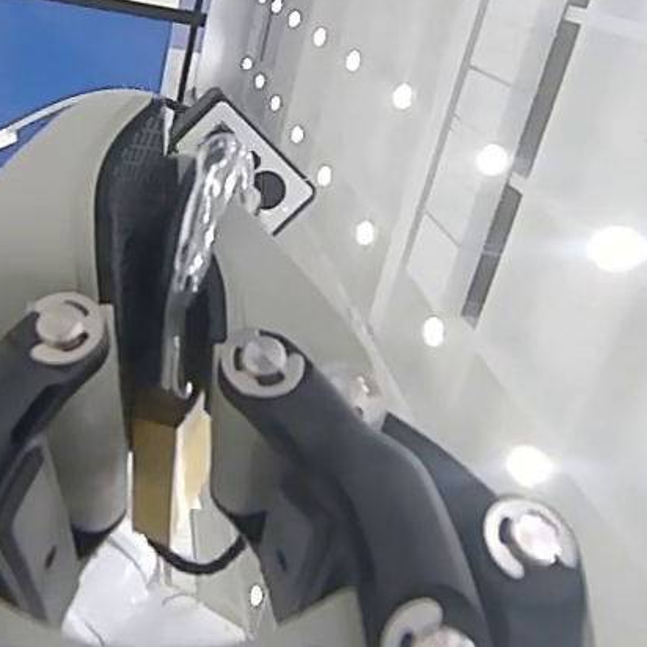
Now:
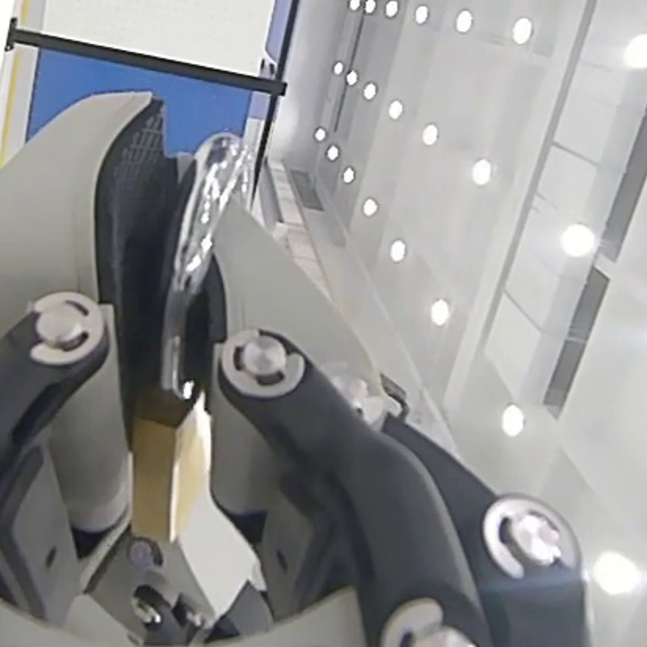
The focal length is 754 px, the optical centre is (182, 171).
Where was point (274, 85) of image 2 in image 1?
[193, 16]
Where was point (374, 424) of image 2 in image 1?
on the gripper
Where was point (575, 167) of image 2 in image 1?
[490, 88]
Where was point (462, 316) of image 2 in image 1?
[386, 236]
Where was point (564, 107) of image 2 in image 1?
[481, 31]
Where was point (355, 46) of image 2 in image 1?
out of view
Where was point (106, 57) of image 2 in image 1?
out of view
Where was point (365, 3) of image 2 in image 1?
out of view
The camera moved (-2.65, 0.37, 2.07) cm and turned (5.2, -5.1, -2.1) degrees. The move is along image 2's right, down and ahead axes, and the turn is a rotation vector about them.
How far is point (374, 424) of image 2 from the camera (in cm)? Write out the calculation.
In image 1: it moves with the camera, so can't triangulate
Depth ~ 8.8 cm
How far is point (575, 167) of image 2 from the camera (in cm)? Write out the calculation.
In image 1: (490, 88)
Lens distortion: small
Without the rotation = (490, 88) rotated by (-5.2, 5.1, 2.1) degrees = (571, 168)
Parallax in x = 571 - 575 = -4 px, too small to triangulate
Depth ~ 534.0 cm
